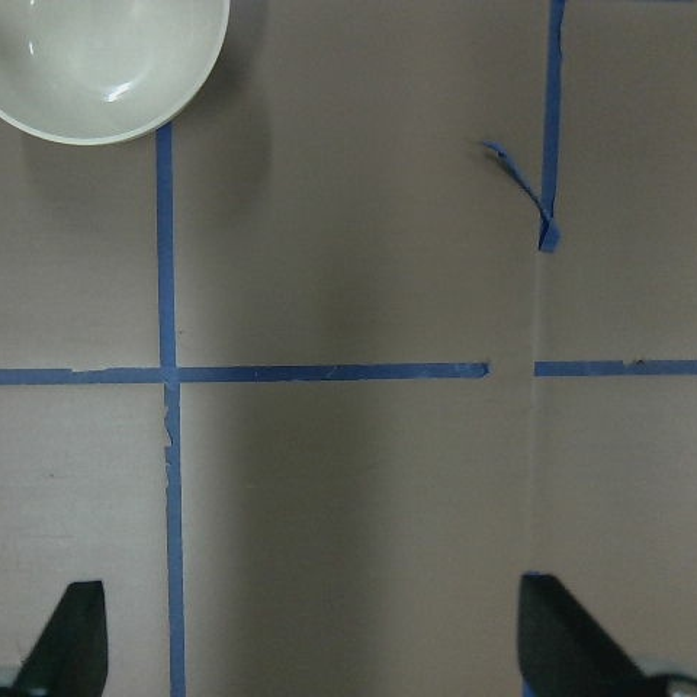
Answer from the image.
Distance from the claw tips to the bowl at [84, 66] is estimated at 36.7cm.
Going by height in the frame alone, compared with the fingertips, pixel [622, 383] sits higher.
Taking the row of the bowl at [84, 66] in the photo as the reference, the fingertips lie below it.
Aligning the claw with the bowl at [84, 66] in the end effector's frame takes 12.0cm left and 20.4cm up.
